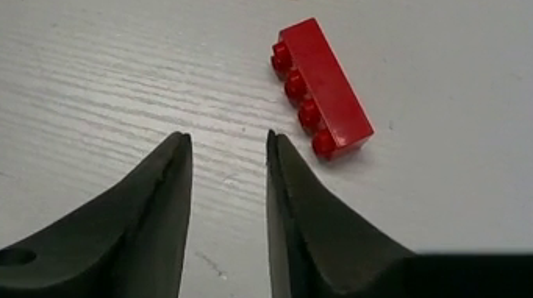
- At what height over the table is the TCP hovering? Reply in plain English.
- To bring its tips level with the table, the hand must descend 15.7 cm.
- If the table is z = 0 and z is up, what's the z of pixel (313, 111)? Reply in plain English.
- Pixel (313, 111) is 2.6 cm above the table.
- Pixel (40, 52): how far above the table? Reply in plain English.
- Pixel (40, 52) is 0.0 cm above the table.
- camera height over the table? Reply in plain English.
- The lens's height over the table is 30.4 cm.
